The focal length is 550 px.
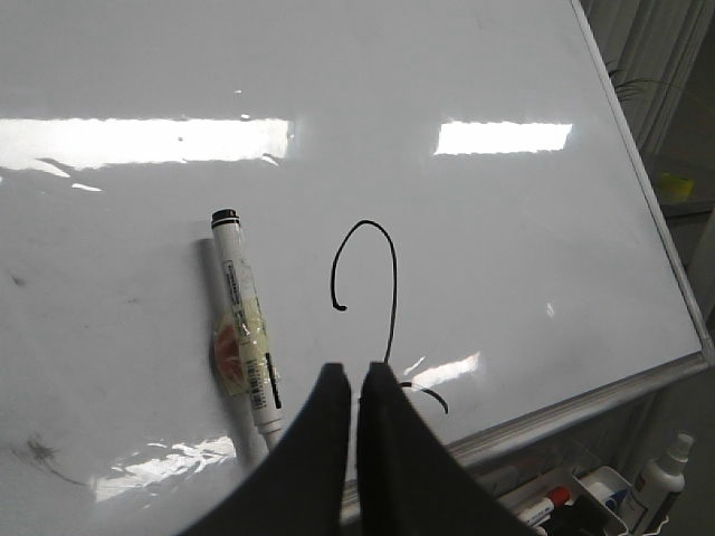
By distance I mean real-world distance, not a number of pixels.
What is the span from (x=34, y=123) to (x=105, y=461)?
164mm

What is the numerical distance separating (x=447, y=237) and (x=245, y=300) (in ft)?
0.590

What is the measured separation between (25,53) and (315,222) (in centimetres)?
17.6

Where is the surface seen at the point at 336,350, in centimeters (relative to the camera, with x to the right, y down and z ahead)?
(-1.3, 6.2, 32.5)

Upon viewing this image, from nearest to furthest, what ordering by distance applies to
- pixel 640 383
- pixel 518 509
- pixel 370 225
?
pixel 370 225 < pixel 640 383 < pixel 518 509

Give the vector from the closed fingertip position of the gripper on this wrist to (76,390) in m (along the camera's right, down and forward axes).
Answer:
(-0.125, 0.031, 0.131)

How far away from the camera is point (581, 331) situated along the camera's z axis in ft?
1.528

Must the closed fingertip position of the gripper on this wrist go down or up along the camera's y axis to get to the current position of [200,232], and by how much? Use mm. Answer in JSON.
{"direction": "up", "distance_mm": 40}

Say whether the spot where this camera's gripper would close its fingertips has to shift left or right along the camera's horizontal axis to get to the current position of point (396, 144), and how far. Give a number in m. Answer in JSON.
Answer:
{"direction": "right", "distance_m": 0.029}

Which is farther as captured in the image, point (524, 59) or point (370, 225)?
point (524, 59)

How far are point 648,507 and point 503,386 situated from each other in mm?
347

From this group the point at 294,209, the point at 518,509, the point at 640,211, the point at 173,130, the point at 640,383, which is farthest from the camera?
the point at 640,211

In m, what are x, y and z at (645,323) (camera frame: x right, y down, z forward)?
(0.271, 0.073, 0.525)

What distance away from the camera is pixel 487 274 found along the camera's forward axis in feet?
1.380

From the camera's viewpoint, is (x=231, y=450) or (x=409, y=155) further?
(x=409, y=155)

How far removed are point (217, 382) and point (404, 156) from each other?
216mm

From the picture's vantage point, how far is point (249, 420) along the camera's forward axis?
0.930ft

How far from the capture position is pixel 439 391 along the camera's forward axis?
35.8 cm

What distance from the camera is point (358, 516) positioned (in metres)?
0.295

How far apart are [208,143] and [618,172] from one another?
1.475ft

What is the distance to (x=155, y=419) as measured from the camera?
26.0cm

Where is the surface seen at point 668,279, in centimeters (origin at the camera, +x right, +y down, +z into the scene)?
(32.2, 3.5, 57.6)

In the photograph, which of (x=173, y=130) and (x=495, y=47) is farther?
(x=495, y=47)

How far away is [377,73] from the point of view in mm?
422

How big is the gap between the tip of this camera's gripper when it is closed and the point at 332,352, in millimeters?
209

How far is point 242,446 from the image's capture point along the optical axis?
278mm

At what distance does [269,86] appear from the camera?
1.176 feet
